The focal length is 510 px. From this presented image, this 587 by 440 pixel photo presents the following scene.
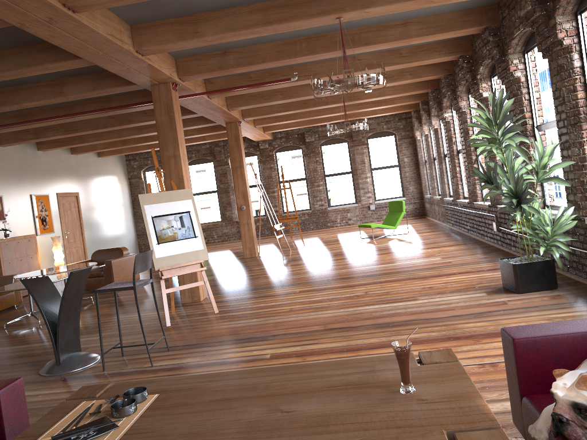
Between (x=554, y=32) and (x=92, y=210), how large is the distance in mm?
12350

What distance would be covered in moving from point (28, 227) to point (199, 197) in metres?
6.16

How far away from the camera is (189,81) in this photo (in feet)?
24.8

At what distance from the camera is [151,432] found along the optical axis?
1825 mm

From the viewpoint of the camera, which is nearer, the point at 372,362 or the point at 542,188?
the point at 372,362

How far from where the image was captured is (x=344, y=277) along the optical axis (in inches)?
291

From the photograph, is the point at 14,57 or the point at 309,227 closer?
the point at 14,57

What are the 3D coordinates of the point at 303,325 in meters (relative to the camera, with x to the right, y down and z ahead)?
(0.10, 1.29, 5.07)

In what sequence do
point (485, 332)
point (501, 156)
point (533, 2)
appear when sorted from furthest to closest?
1. point (501, 156)
2. point (533, 2)
3. point (485, 332)

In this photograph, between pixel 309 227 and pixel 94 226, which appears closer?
pixel 94 226

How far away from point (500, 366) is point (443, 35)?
475 centimetres

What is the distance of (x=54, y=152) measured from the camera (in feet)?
41.5

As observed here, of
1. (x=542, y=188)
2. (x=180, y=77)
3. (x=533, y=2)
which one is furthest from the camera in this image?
(x=180, y=77)

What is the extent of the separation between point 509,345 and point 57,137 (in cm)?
1025

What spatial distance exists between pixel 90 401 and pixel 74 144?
1071 cm

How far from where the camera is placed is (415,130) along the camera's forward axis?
15.2 meters

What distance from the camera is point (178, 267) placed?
6.09 metres

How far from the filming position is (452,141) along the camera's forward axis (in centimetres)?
1085

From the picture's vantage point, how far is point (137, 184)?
16.7 m

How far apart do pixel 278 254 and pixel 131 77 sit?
229 inches

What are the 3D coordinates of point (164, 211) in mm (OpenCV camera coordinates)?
(-1590, 179, 6247)

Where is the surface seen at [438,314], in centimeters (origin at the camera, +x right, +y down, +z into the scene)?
(137, 112, 479)

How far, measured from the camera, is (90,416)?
205cm
